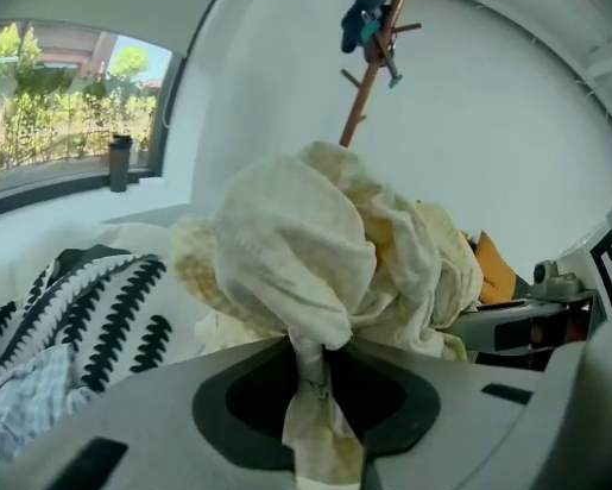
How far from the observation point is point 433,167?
107.8cm

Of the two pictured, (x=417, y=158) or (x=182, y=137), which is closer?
(x=182, y=137)

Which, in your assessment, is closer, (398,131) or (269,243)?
(269,243)

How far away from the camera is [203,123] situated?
1.618 ft

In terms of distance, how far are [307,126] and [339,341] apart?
4.181ft

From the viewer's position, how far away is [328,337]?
76 millimetres

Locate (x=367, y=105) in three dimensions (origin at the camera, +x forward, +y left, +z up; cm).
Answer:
(109.3, -45.1, 103.1)

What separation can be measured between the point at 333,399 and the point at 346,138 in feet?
1.895

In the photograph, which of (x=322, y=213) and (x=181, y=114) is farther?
(x=181, y=114)

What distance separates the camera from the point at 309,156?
0.310 feet

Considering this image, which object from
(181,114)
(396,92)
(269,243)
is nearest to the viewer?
(269,243)

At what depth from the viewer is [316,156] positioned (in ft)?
0.311

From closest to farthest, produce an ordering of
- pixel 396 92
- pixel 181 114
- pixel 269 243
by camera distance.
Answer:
1. pixel 269 243
2. pixel 181 114
3. pixel 396 92

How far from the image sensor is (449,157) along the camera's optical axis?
100.8 centimetres

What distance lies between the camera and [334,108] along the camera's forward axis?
1178 millimetres

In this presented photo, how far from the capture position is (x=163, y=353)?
8.30 inches

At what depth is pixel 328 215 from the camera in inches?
3.29

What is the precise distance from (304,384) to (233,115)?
80.9 cm

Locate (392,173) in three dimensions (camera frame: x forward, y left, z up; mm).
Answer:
(1200, -637, 533)

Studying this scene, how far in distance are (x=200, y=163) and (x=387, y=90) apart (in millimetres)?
1355

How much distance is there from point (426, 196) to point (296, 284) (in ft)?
4.769

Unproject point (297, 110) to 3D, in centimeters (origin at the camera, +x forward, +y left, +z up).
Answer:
(89.3, 4.8, 77.5)

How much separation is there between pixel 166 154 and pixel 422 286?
0.919m
